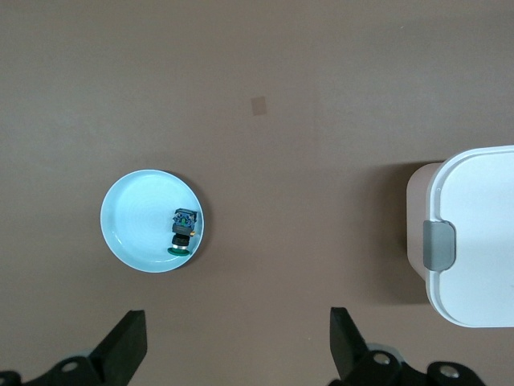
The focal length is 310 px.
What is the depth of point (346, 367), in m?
0.12
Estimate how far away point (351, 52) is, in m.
0.51
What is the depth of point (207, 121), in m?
0.54
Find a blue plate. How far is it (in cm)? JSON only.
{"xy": [140, 205], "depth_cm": 56.2}
